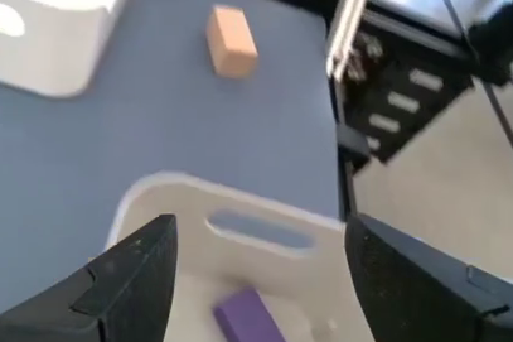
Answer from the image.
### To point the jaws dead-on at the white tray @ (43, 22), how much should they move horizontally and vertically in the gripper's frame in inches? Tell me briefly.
Move 4.4 in left and 2.1 in up.

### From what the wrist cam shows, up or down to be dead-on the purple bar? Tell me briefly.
Down, as the camera sees it.

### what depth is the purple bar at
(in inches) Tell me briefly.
That's 8.2 in.

